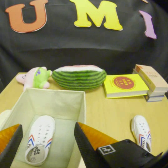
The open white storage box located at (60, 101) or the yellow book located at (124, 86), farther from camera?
Looks like the yellow book.
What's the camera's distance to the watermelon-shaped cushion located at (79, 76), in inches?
I'd say 19 inches.
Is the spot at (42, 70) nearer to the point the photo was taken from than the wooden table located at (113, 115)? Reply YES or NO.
NO
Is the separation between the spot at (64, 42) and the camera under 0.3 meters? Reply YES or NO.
NO
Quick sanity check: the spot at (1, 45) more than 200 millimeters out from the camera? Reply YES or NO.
YES
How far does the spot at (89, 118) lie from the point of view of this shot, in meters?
Looks like 0.41 meters.
